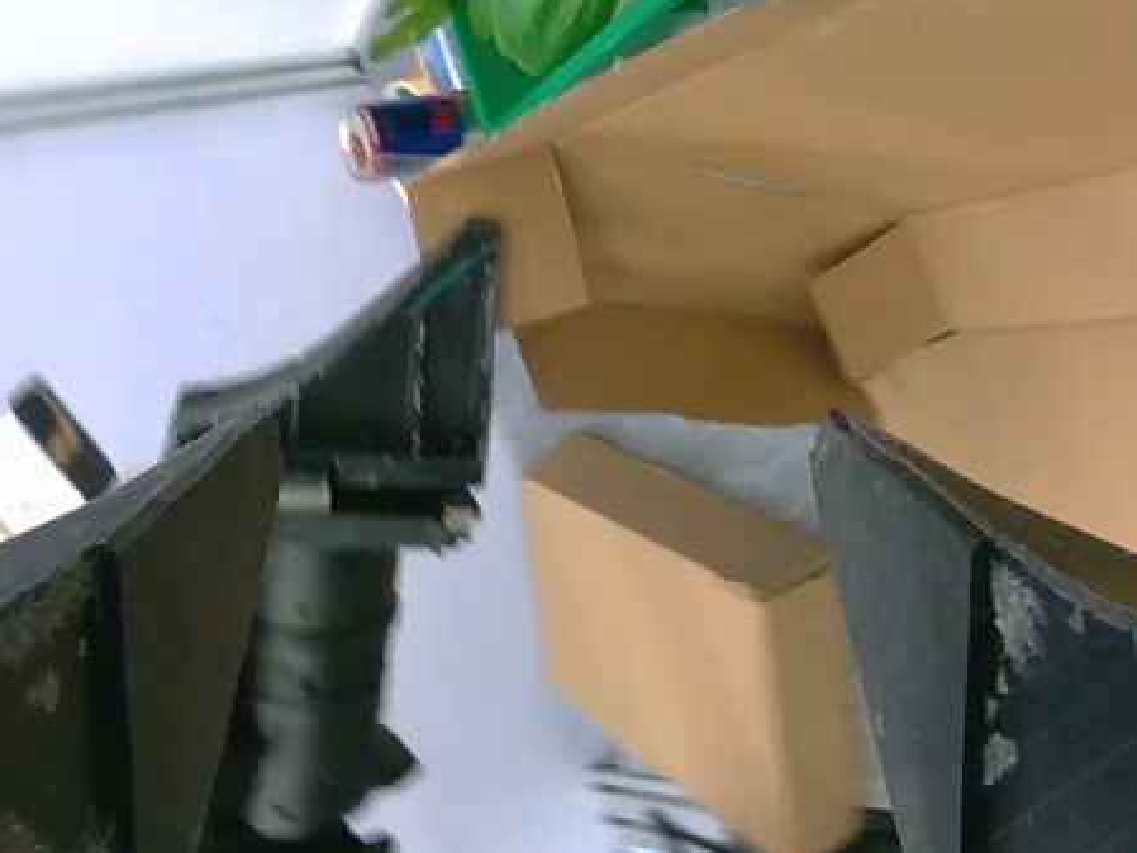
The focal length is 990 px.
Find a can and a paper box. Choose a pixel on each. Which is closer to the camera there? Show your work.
Can: pixel (391, 140), depth ≈ 63.4 cm
Paper box: pixel (690, 608), depth ≈ 57.0 cm
Depths: 57.0 < 63.4
Answer: paper box
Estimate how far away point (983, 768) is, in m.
0.09
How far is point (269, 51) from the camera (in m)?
0.93
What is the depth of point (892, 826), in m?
0.58
